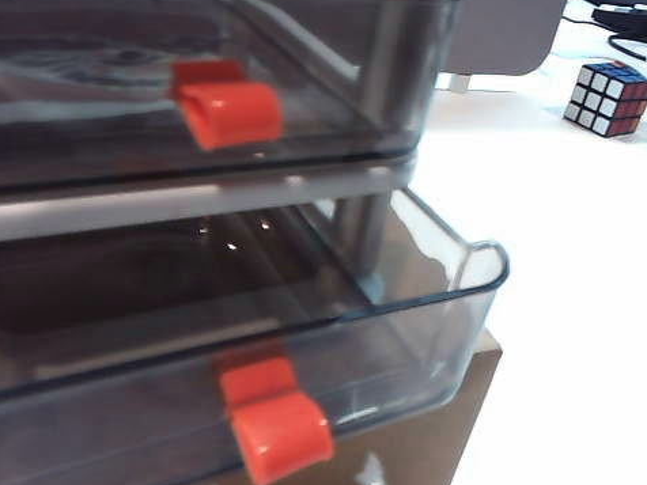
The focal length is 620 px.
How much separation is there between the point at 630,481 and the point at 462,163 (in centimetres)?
33.1

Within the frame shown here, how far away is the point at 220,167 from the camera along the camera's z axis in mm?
139

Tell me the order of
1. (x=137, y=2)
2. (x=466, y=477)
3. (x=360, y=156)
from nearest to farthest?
(x=137, y=2) → (x=360, y=156) → (x=466, y=477)

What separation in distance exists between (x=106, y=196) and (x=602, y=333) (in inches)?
12.61

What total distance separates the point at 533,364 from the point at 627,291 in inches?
4.81

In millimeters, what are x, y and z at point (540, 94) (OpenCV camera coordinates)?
(250, -171, 713)

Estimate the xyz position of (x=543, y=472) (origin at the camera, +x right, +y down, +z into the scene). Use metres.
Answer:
(0.098, 0.103, 0.267)

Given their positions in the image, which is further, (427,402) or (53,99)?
(427,402)

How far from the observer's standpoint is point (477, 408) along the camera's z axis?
0.202 meters

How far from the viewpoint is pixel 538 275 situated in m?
0.407

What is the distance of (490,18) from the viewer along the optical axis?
58.4 centimetres

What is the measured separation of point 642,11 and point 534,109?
0.467m

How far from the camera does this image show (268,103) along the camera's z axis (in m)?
0.129

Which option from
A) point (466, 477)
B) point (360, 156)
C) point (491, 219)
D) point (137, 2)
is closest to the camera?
point (137, 2)

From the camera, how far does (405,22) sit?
5.29 inches

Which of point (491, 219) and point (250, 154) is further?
point (491, 219)

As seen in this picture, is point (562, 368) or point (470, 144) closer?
point (562, 368)

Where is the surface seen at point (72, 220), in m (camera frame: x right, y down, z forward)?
(-0.051, -0.004, 0.128)

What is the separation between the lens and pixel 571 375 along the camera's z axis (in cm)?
32.5

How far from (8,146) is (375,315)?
0.089 metres

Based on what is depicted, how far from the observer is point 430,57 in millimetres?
143

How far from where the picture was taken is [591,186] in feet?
1.767

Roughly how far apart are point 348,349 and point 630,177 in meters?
0.494
